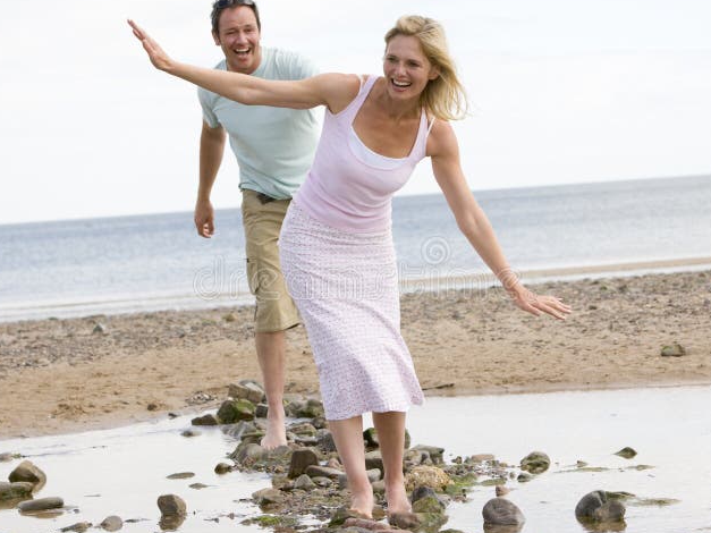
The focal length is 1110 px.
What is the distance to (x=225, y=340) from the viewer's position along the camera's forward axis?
12.2 meters

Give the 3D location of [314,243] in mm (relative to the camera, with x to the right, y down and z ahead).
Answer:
(-178, -101, 4830)

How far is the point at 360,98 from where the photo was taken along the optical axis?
468 cm

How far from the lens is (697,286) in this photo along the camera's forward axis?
43.7 feet

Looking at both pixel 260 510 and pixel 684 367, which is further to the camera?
pixel 684 367

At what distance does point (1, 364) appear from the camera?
11.6 meters

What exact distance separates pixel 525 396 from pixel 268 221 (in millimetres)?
2493

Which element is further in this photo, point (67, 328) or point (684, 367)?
point (67, 328)

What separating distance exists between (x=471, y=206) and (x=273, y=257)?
189cm

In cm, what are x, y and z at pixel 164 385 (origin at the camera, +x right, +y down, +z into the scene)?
(-163, 101, 949)

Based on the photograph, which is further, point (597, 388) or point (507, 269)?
point (597, 388)

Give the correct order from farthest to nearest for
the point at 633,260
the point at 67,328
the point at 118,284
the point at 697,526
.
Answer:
the point at 118,284, the point at 633,260, the point at 67,328, the point at 697,526

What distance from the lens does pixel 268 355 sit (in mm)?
6489

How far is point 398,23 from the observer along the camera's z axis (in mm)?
4589

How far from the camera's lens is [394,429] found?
4853 mm

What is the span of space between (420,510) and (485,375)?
3.79 meters

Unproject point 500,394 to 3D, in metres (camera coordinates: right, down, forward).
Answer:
(1.05, 0.92, 8.01)

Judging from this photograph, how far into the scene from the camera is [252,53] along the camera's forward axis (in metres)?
6.14

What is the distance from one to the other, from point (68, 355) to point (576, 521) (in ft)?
27.5

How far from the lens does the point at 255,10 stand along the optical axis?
242 inches

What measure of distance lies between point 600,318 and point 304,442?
5.27 metres

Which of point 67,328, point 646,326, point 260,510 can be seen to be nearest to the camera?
point 260,510

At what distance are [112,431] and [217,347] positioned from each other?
3950mm
